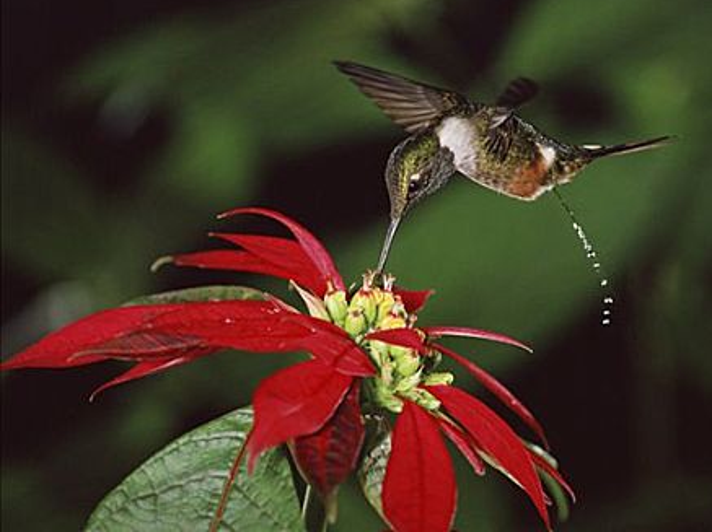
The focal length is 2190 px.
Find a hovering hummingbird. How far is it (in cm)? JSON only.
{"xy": [468, 143], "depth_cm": 48.8}
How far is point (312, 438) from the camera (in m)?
0.390
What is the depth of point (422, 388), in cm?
44.6
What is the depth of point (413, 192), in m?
0.454
